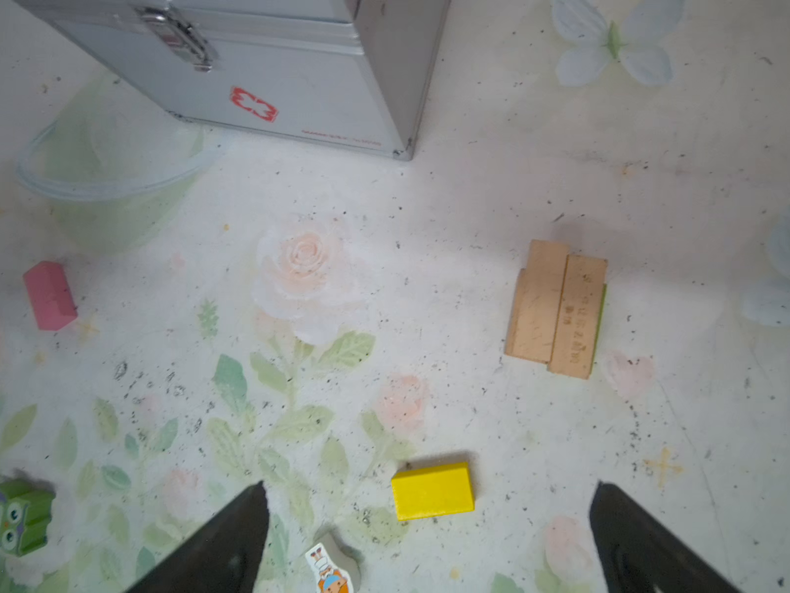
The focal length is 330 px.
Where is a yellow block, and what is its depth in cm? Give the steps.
Position in the image: (431, 490)
Endpoints: (394, 498), (471, 486)
Apparent span = √((471 - 394)² + (498 - 486)²) = 78 px
Physical span ≈ 5.9 cm
Distance from the camera = focal length · physical span / apparent span = 330 · 5.9 / 78 = 25.0 cm
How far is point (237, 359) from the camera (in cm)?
30.5
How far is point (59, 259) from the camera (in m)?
0.349
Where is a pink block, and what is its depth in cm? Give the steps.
Position in the image: (46, 282)
Endpoints: (40, 262), (60, 328)
Apparent span = √((60 - 40)² + (328 - 262)²) = 69 px
Physical span ≈ 6.6 cm
Distance from the camera = focal length · physical span / apparent span = 330 · 6.6 / 69 = 31.6 cm
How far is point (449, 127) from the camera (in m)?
0.288
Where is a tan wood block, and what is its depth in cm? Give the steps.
Position in the image: (582, 295)
Endpoints: (568, 375), (590, 257)
Apparent span = √((590 - 568)² + (375 - 257)²) = 120 px
Physical span ≈ 7.4 cm
Distance from the camera = focal length · physical span / apparent span = 330 · 7.4 / 120 = 20.4 cm
